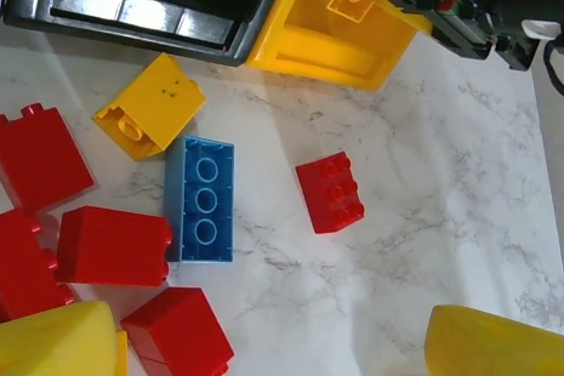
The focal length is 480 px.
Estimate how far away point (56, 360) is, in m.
0.071
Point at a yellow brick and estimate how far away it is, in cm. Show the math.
Pixel: (159, 103)
Edges: (117, 144), (187, 78)
Size in pixels = sqrt((187 - 117)^2 + (144 - 78)^2) = 96 px
Real size ≈ 4.8 cm
Depth = focal length * real size / size in pixels = 480 * 4.8 / 96 = 24.0 cm
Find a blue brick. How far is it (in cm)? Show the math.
Pixel: (199, 164)
Edges: (198, 138), (198, 261)
Size in pixels = 261 - 138 = 123 px
Real size ≈ 6.3 cm
Depth = focal length * real size / size in pixels = 480 * 6.3 / 123 = 24.6 cm
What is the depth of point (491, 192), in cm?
49.5
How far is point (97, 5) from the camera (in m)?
0.204
